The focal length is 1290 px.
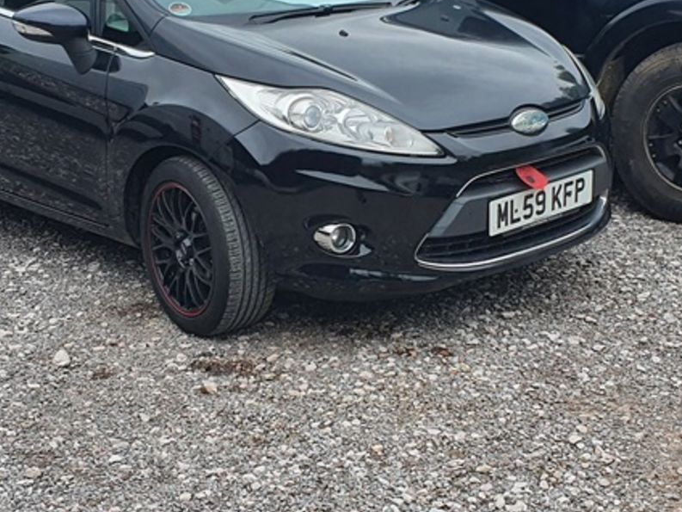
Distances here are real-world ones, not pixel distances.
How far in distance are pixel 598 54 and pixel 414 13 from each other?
3.90ft

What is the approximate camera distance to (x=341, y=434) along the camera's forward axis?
155 inches

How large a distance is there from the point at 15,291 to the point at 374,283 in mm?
1637

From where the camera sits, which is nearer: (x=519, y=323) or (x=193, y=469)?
(x=193, y=469)

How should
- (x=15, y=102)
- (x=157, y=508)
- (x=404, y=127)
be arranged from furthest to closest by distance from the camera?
(x=15, y=102) > (x=404, y=127) > (x=157, y=508)

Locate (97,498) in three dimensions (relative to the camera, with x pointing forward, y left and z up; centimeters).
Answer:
(365, 68, -67)

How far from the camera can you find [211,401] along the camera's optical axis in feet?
13.7

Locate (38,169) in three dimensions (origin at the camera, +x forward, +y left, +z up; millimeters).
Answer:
(5175, 1217, 351)

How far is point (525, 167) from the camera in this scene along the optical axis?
14.8 feet

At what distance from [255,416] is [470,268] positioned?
0.91 m

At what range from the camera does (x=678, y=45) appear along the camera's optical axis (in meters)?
5.68

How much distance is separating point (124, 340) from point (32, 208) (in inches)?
37.9

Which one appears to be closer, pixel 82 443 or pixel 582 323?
pixel 82 443

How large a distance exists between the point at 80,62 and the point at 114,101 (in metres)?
0.25

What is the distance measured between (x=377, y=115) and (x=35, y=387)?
146cm

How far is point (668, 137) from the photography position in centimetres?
571

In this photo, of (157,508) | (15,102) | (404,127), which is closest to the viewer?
(157,508)

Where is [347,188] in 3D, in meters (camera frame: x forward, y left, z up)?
(4.24, -0.02, 0.22)

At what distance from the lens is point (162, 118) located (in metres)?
4.53

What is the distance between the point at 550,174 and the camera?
4.60m

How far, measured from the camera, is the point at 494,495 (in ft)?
11.7

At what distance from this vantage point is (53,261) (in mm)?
5486
